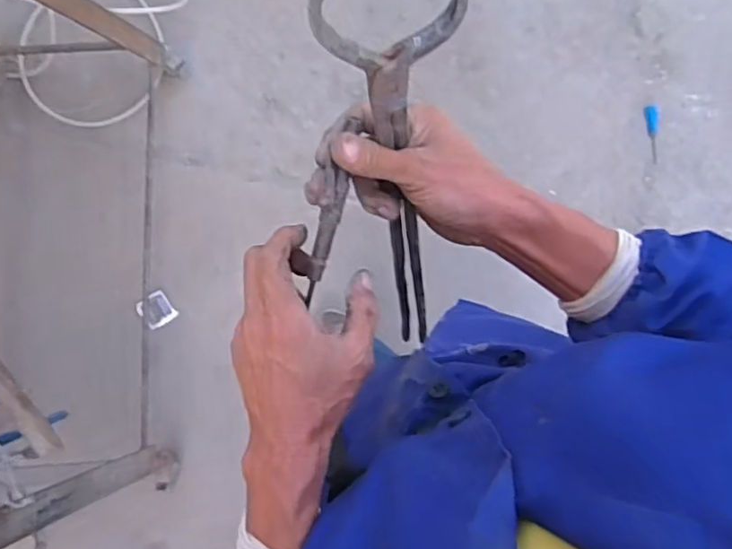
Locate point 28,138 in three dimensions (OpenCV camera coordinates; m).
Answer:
(-0.911, -0.367, 1.629)

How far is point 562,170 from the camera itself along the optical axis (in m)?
1.76

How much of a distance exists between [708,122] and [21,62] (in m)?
1.91

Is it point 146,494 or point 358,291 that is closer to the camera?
point 358,291

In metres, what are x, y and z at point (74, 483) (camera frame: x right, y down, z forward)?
(-0.546, 0.389, 1.170)

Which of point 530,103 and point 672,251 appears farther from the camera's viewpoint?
point 530,103

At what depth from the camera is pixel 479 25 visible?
5.580ft

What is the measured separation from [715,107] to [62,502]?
1.92 meters

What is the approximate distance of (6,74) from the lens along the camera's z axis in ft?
5.29

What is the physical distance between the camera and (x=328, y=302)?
1582 mm

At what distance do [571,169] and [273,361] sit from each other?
60.05 inches

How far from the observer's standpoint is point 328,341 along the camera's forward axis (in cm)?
42.7

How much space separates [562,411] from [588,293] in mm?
136

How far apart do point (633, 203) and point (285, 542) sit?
1.63 m

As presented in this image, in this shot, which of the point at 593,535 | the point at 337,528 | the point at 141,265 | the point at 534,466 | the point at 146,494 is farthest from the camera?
the point at 146,494

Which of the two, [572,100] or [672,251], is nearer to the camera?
[672,251]

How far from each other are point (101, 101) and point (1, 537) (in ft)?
3.66

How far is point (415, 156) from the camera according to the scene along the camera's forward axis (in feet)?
1.38

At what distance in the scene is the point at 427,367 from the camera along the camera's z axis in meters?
0.58

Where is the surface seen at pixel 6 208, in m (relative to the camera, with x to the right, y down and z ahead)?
(-0.982, -0.181, 1.658)

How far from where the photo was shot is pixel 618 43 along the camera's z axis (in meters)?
1.81

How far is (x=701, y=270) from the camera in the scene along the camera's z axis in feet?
1.41

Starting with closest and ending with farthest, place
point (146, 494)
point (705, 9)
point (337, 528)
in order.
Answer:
1. point (337, 528)
2. point (146, 494)
3. point (705, 9)
